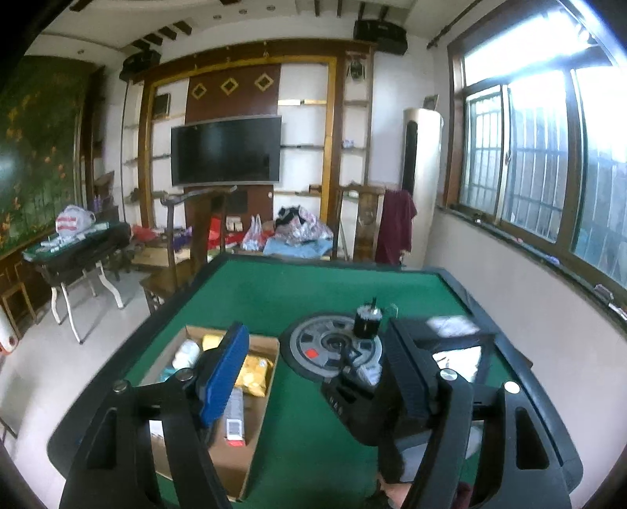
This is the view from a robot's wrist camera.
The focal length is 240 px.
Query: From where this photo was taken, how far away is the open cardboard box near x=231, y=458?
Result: Approximately 22 centimeters.
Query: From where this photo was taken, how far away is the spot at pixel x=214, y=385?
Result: Approximately 7 centimeters.
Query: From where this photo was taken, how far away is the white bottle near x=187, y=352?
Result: Approximately 35 centimeters.
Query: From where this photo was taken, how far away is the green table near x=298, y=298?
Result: Approximately 61 centimeters.
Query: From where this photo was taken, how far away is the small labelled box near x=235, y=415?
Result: Approximately 26 centimeters.
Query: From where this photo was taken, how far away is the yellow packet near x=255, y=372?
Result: Approximately 34 centimeters.
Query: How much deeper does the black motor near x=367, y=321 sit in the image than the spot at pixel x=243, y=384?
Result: 14 centimeters.
